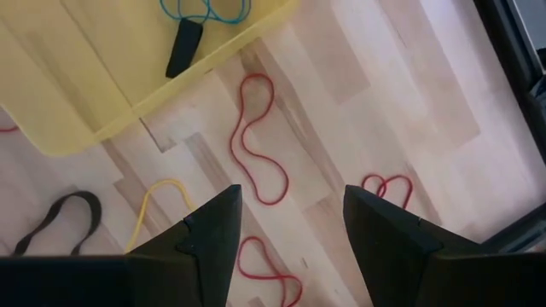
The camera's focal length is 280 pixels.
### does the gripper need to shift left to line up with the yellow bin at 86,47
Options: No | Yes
Yes

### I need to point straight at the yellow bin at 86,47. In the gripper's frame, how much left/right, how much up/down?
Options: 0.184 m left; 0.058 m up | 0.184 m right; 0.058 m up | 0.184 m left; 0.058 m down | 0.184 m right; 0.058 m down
0.184 m left; 0.058 m up

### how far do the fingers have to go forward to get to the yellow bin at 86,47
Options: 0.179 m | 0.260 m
0.179 m

